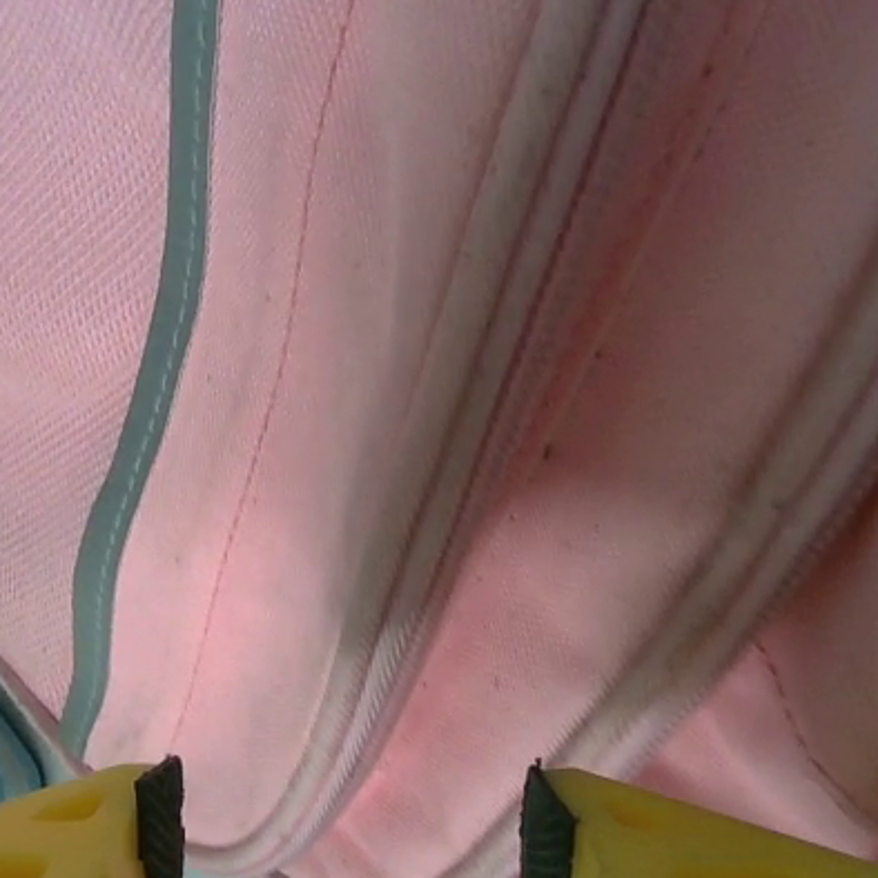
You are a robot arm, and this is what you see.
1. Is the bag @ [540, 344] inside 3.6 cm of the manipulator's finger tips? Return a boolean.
False
